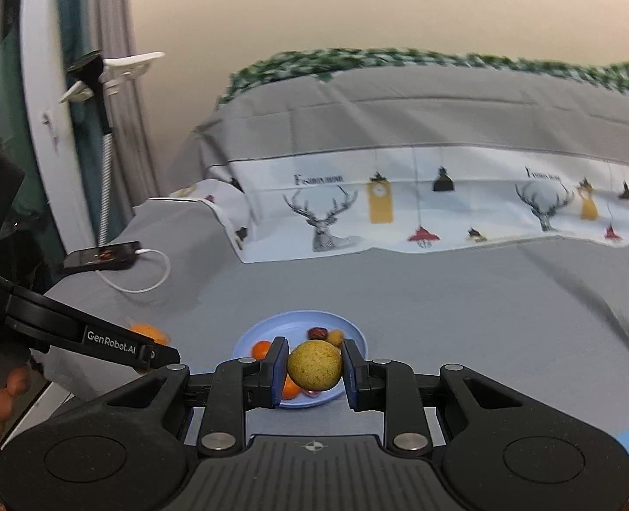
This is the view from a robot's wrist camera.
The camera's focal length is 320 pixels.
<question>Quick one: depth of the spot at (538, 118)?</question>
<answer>65.7 cm</answer>
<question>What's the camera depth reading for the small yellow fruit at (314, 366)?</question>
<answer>11.7 cm</answer>
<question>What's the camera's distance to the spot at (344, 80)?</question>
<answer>77.1 cm</answer>
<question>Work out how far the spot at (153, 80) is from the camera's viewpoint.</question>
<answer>99.7 cm</answer>
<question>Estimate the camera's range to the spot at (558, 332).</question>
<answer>42.3 cm</answer>
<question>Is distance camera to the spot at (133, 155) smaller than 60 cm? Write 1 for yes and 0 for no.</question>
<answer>0</answer>
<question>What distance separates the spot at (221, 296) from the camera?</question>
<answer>63.0 cm</answer>
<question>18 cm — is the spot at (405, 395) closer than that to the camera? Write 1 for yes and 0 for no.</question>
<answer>1</answer>
